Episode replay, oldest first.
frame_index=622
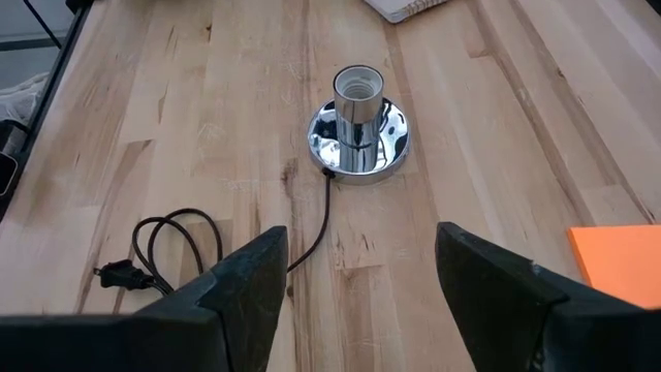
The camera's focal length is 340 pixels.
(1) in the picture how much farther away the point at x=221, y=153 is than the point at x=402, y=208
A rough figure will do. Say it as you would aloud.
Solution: five centimetres
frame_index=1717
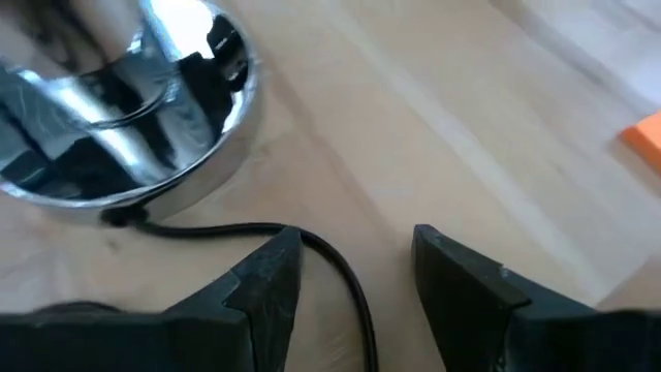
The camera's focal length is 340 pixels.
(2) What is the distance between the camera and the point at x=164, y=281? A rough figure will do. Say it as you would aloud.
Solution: eleven centimetres
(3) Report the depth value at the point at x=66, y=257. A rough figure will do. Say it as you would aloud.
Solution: eleven centimetres
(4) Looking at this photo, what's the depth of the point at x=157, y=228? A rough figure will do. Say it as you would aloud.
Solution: eleven centimetres
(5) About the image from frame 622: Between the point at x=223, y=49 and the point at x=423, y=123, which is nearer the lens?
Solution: the point at x=423, y=123
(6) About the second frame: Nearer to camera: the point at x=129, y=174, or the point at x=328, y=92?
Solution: the point at x=129, y=174
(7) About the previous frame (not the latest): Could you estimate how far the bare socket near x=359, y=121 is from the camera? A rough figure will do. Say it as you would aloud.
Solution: twenty-nine centimetres
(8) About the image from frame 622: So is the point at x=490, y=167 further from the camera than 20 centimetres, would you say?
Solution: yes
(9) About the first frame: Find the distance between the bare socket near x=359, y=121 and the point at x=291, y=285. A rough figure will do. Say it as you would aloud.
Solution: fifteen centimetres
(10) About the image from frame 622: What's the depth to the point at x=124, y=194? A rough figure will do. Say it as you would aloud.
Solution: thirty-two centimetres
